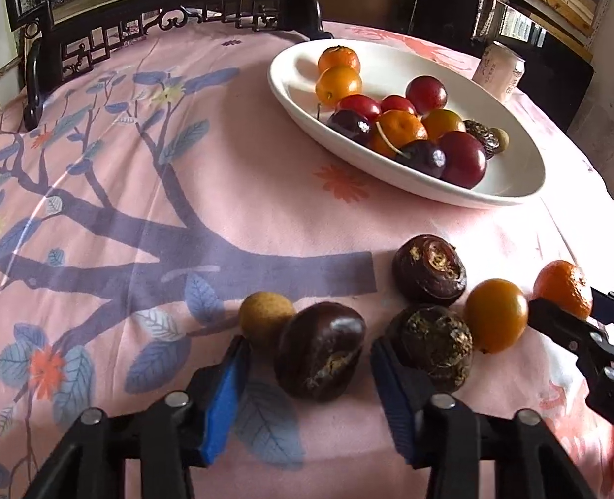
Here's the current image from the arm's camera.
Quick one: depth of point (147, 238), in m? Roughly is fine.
0.14
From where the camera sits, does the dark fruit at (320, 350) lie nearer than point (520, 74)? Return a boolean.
True
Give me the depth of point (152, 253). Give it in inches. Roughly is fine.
6
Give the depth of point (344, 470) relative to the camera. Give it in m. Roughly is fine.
0.10
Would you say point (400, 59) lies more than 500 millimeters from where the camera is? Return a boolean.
False
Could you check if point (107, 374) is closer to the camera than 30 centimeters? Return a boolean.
True
